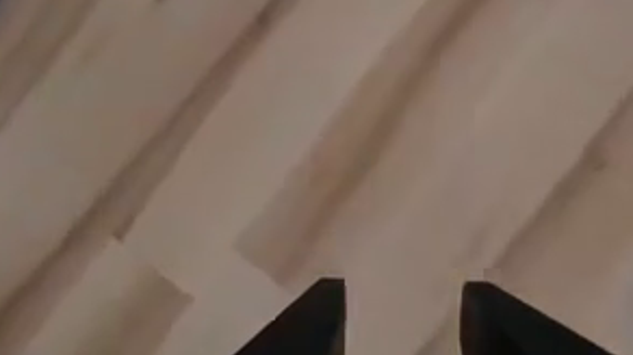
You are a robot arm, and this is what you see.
The spot at (146, 215) is how far from the spot at (384, 317) in centimetres? A rough figure will do.
11 cm

From where this photo was taken, how far away is the spot at (486, 185) in centimetres? A rough figure will do.
30 cm

Any idea how far the spot at (124, 347) is from the spot at (163, 115) in centimetres? A rough figure will do.
11 cm

Depth to the spot at (163, 115), please. Use centimetres. A rough figure will do.
31 cm

